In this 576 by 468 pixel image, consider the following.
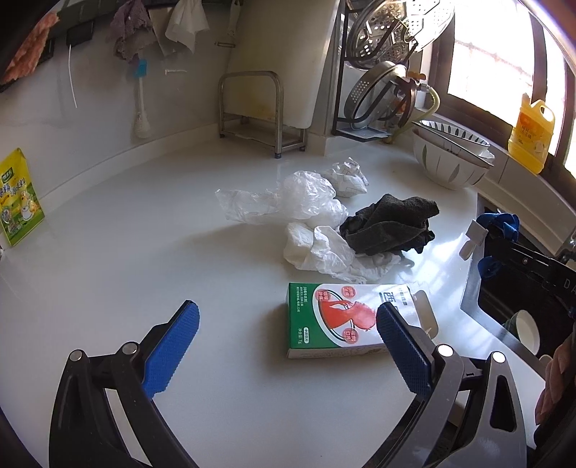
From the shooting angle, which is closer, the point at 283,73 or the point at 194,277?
the point at 194,277

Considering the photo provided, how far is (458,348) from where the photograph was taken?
13.8cm

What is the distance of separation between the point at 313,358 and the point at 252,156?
0.373 m

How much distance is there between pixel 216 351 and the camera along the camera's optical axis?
5.49 inches

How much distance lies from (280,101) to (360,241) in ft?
0.912

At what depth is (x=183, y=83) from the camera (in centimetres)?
35.5

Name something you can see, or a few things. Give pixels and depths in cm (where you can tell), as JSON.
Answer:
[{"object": "dark grey rag", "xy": [392, 222], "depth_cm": 18.9}, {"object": "small steel rack", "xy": [252, 108], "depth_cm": 38.5}, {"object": "yellow bottle", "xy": [531, 135]}, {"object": "yellow-green pouch", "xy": [19, 198]}, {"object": "white counter", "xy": [144, 252], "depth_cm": 20.4}, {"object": "green-and-white carton", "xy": [345, 320], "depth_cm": 13.7}]

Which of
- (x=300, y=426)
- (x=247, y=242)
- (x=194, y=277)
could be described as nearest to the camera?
(x=300, y=426)

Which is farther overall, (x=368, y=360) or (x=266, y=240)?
(x=266, y=240)

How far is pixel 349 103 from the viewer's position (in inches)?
13.79

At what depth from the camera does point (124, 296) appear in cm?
16.1

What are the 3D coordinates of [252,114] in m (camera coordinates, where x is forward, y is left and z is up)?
(0.393, 0.073, 0.258)

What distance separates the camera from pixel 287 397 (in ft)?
0.390

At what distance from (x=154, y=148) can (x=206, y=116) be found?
14.8 centimetres

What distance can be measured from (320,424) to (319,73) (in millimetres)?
423

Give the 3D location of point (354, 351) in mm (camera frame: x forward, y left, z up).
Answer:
(131, -44, -74)

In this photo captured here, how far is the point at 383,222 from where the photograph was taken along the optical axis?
0.190m

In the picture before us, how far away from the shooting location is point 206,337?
0.482 feet
